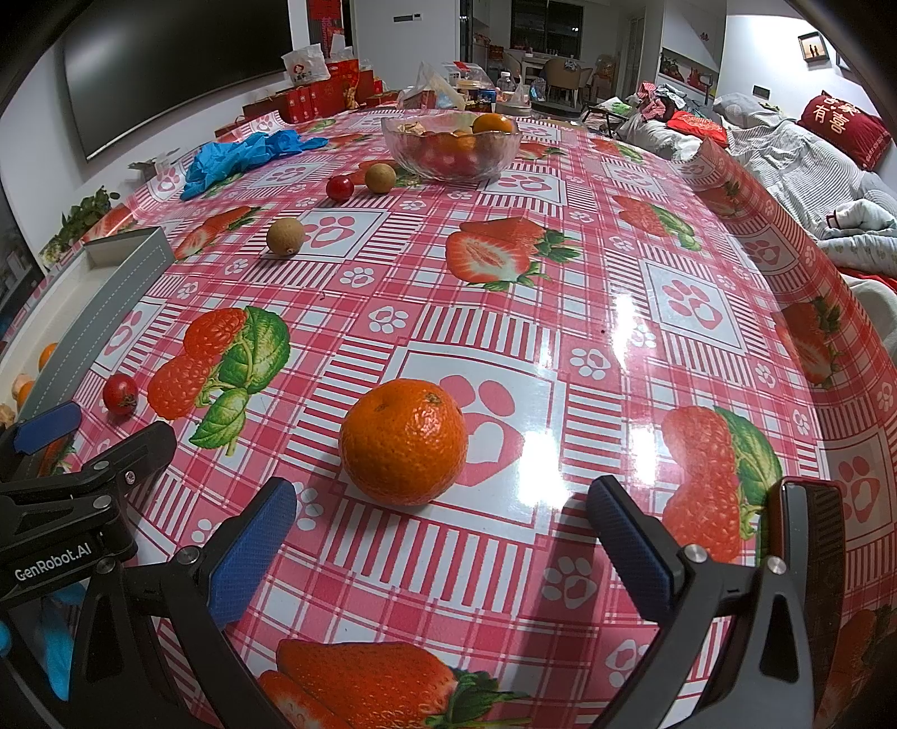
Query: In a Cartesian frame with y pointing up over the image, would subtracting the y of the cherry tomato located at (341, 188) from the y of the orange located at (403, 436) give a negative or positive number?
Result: Negative.
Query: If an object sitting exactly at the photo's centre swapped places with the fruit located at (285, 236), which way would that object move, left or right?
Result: Left.
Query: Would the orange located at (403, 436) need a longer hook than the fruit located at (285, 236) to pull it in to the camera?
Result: No.
